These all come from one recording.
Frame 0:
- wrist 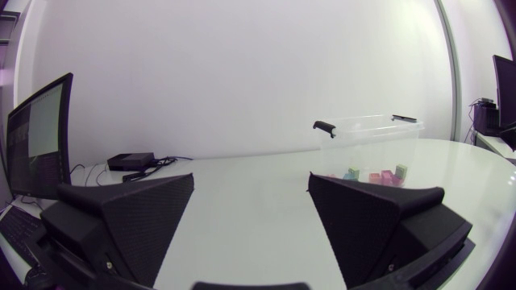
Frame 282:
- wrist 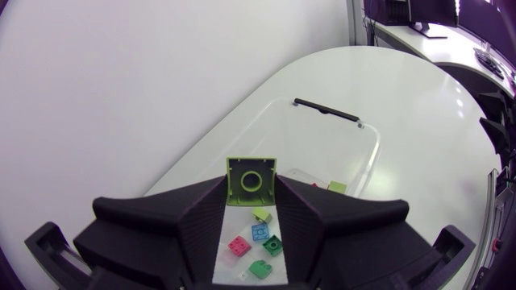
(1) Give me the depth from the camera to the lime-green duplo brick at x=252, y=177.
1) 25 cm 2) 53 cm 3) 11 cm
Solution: 3) 11 cm
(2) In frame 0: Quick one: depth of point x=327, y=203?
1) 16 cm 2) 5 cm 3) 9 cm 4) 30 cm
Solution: 3) 9 cm
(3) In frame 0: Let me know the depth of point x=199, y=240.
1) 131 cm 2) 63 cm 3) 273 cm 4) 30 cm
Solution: 4) 30 cm
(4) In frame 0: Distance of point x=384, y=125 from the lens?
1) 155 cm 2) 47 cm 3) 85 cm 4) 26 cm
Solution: 2) 47 cm
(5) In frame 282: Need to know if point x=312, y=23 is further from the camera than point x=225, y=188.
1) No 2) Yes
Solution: 2) Yes
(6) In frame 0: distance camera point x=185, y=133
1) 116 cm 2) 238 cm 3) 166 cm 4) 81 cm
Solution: 4) 81 cm
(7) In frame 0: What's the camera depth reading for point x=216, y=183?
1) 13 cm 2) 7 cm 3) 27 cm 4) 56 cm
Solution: 4) 56 cm
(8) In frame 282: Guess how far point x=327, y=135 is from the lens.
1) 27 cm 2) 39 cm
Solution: 1) 27 cm
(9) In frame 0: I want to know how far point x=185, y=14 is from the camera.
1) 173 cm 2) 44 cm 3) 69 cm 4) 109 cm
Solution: 3) 69 cm
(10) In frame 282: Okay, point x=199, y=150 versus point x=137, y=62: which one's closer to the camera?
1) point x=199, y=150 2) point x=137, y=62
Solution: 2) point x=137, y=62
